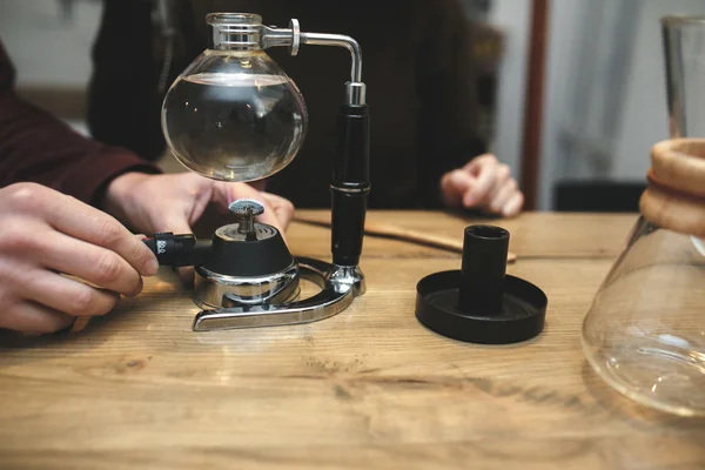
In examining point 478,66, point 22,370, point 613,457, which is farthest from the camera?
point 478,66

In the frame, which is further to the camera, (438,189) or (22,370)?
(438,189)

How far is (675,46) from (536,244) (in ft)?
0.91

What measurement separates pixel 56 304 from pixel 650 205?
0.46 metres

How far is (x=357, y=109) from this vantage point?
0.61m

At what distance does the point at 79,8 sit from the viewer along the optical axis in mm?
2426

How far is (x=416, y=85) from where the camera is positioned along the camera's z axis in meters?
1.26

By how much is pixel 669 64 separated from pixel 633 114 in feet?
4.28

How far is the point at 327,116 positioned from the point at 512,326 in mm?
704

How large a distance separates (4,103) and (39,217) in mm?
451

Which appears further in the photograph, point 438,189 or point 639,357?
point 438,189

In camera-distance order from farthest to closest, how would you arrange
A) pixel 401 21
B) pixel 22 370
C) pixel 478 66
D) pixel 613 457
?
pixel 478 66, pixel 401 21, pixel 22 370, pixel 613 457

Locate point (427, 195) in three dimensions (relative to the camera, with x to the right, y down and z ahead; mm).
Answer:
(152, -80, 1355)

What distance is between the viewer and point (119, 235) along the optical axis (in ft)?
1.84

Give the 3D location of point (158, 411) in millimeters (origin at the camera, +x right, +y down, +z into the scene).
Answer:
(-134, 122, 459)

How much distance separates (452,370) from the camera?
20.7 inches

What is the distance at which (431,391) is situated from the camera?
1.62ft

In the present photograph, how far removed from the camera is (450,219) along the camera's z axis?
97 centimetres

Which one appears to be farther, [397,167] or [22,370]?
[397,167]

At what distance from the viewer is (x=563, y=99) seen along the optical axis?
242 centimetres

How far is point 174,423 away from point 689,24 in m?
0.64

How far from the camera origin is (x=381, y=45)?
1.18 metres

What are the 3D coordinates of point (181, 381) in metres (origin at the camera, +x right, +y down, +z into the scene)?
(-0.13, 0.11, 0.50)
